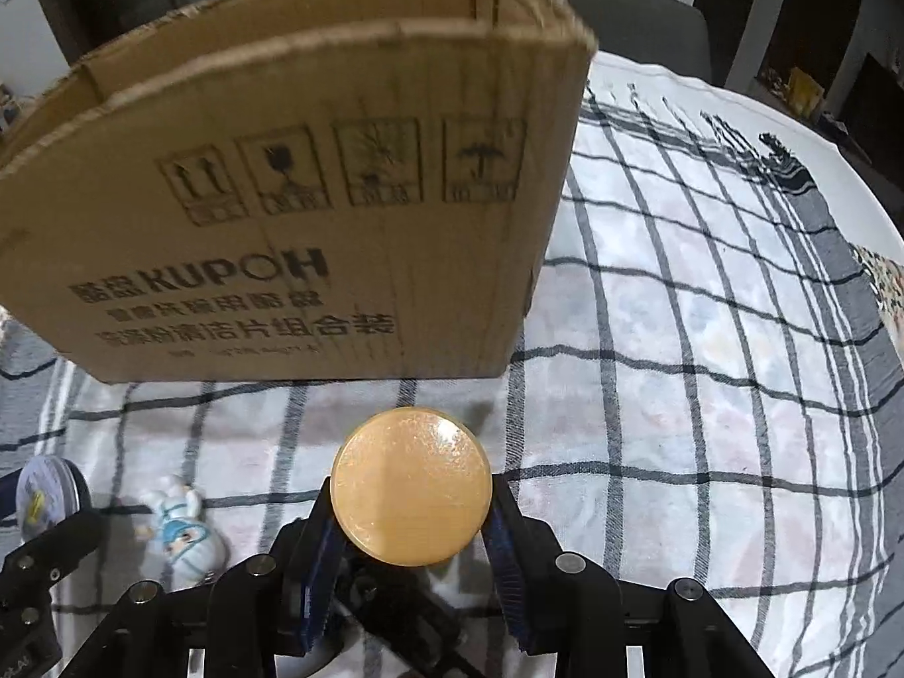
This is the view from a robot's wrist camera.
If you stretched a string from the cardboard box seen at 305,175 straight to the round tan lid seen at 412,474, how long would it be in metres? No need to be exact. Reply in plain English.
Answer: The direct distance between the cardboard box seen at 305,175 and the round tan lid seen at 412,474 works out to 0.07 meters.
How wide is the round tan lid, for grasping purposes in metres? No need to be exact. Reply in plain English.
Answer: A gripper closing on the round tan lid needs an opening of about 0.04 meters.
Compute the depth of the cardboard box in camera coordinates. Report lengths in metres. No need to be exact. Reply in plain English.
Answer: The distance between the lens and the cardboard box is 0.08 meters.
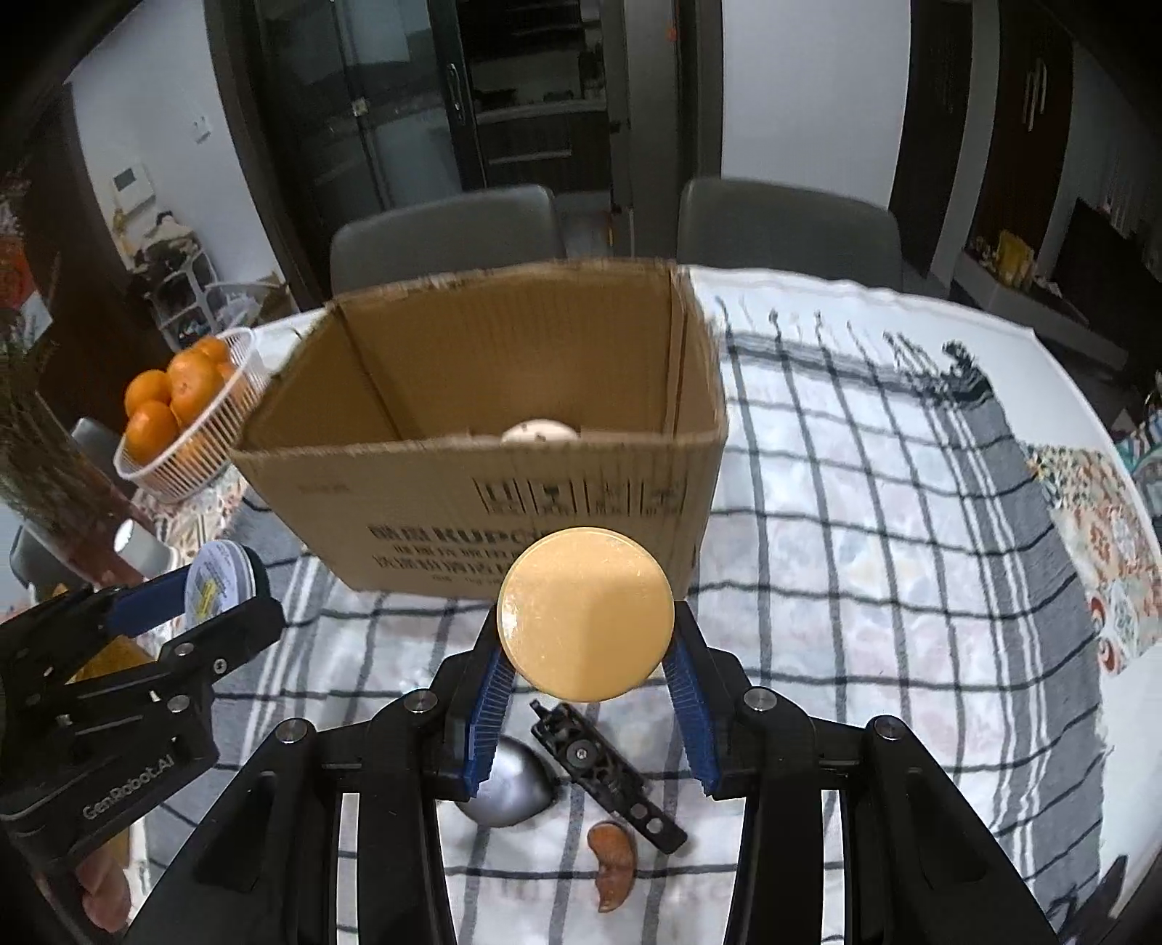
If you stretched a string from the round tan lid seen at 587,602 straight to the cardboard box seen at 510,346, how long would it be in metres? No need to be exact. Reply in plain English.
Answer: The direct distance between the round tan lid seen at 587,602 and the cardboard box seen at 510,346 works out to 0.23 meters.
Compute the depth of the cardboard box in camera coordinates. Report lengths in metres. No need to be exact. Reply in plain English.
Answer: The distance between the lens and the cardboard box is 0.28 meters.
